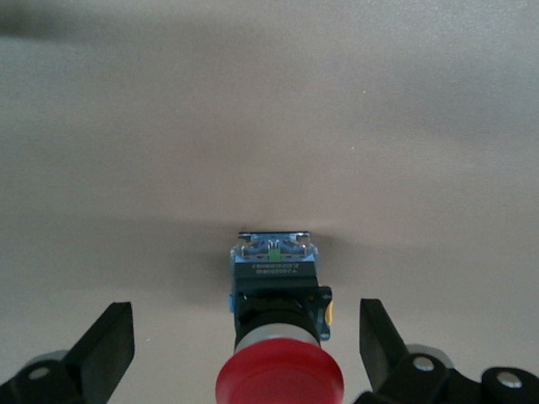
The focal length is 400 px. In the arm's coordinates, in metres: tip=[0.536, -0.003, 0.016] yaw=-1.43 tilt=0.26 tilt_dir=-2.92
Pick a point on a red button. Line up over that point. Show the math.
Red button: pixel (279, 378)
Where the gripper would land: (248, 311)
Offset right in the picture ≈ 0.011 m
Offset up in the picture ≈ 0.011 m, after correcting for the viewing angle (in raw pixels, the point is below the landing spot)
Picture right, in the arm's axes = (cos(yaw), sin(yaw)) = (cos(-1.43), sin(-1.43)) = (0.140, -0.990)
Picture up, in the arm's axes = (-sin(yaw), cos(yaw)) = (0.990, 0.140)
Move = offset right × picture right + offset up × picture up = 0.011 × (0.140, -0.990) + 0.011 × (0.990, 0.140) = (0.012, -0.009) m
Target = tip + move = (0.536, -0.003) + (0.012, -0.009) = (0.548, -0.012) m
Length of the move = √(0.012² + (-0.009)²) = 0.015 m
Already lined up (within 0.02 m)? 0.015 < 0.02, so yes
